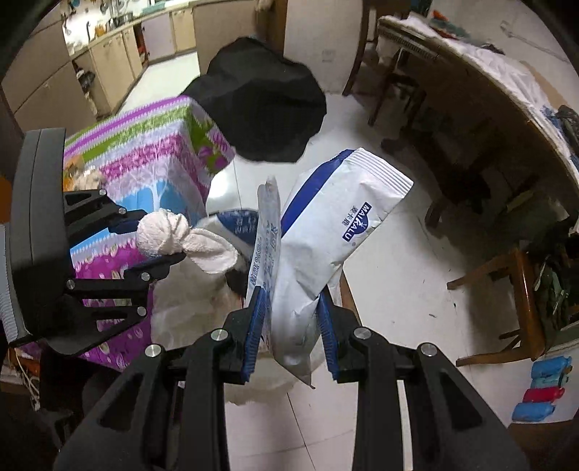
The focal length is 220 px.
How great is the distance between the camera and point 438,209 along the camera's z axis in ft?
2.66

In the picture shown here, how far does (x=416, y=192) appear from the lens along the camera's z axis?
0.96 meters

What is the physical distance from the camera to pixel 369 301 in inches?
28.36

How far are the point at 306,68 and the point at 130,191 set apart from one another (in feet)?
3.89

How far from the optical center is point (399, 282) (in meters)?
0.76

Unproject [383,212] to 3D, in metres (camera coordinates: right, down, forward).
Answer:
(0.045, -0.013, 0.101)

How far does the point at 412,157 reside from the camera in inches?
42.60

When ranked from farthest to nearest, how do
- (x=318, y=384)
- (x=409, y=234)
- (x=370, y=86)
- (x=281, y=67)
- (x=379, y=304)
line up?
(x=370, y=86) → (x=281, y=67) → (x=409, y=234) → (x=379, y=304) → (x=318, y=384)

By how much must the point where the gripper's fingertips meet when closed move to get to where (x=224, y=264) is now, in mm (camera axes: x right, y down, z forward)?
(-62, -13, 64)

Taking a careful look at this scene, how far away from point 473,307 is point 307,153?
1085 millimetres

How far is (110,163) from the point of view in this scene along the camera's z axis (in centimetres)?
29.8

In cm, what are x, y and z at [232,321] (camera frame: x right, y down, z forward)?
(-2.5, 3.6, 8.9)

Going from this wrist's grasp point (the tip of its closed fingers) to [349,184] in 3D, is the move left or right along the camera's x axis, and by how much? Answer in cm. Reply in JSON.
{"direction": "right", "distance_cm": 2.7}

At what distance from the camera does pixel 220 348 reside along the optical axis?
0.07 meters

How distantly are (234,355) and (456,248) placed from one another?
111.5 centimetres

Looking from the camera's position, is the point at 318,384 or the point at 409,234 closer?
the point at 318,384

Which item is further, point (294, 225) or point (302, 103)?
point (302, 103)

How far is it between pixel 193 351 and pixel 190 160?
42.7 cm

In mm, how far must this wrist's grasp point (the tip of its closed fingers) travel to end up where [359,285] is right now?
673

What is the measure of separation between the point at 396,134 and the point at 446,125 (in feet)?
1.34

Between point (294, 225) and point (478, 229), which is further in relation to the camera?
point (478, 229)

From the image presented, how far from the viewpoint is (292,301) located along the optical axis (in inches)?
4.49

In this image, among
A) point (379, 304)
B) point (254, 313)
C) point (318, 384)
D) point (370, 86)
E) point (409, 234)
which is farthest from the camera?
point (370, 86)

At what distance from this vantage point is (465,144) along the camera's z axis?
2.262 ft

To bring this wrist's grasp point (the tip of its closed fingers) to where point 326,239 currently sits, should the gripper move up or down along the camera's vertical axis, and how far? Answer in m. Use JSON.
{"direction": "up", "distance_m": 0.036}

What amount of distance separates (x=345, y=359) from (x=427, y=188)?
118.4 centimetres

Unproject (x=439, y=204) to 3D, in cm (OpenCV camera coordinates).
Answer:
(63.8, -15.0, 79.6)
